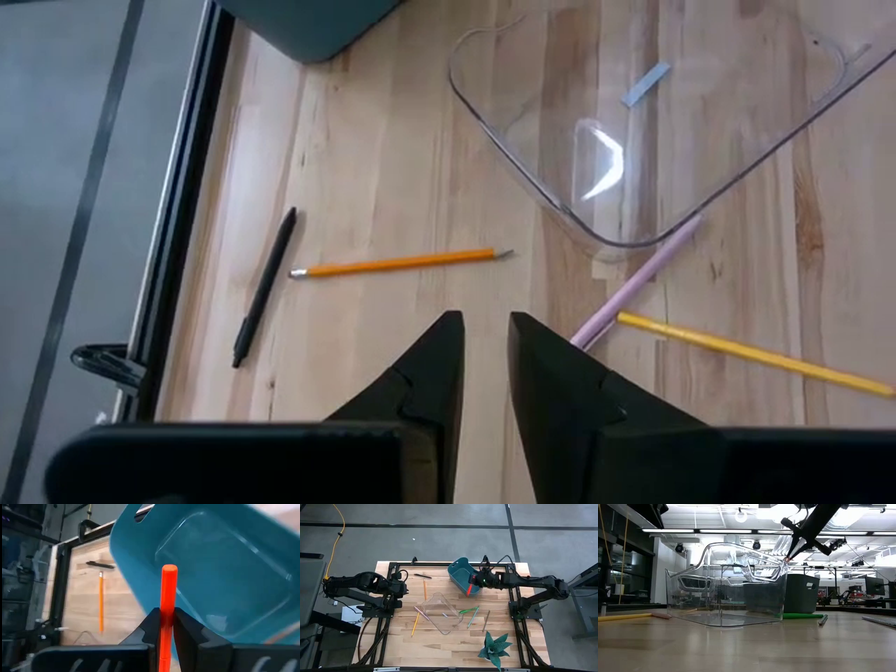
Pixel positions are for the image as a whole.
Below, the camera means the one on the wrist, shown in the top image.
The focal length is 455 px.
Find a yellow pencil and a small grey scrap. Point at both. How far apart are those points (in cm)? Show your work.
Yellow pencil: pixel (395, 262), depth ≈ 36.9 cm
Small grey scrap: pixel (644, 84), depth ≈ 35.1 cm
Difference across the image ≈ 24.0 cm
Depth difference = 36.9 − 35.1 = 1.8 cm
Distance = √(difference across the image² + depth difference²) = √(24.0² + 1.8²) = 24.1 cm
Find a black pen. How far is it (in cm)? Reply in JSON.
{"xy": [263, 284], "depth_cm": 39.0}
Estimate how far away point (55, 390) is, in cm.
158.2
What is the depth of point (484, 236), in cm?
35.8
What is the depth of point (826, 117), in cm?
31.5
